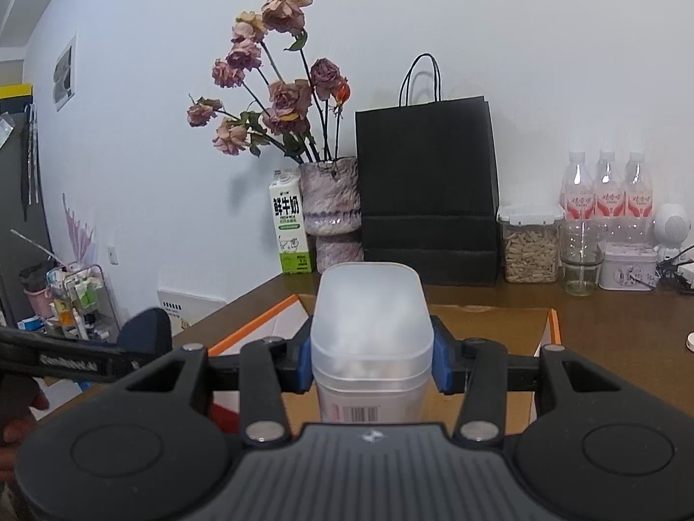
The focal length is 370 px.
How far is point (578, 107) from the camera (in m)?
0.59
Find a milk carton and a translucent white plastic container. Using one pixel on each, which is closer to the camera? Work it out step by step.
Milk carton: pixel (290, 227), depth ≈ 80.9 cm
Translucent white plastic container: pixel (371, 315), depth ≈ 11.0 cm
Compare the depths: 11.0 < 80.9
Closer to the camera: translucent white plastic container
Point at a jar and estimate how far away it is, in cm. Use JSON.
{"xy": [528, 247], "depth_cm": 59.9}
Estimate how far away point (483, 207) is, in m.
0.61
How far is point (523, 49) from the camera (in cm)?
60.6
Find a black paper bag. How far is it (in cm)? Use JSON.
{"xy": [427, 197], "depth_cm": 65.2}
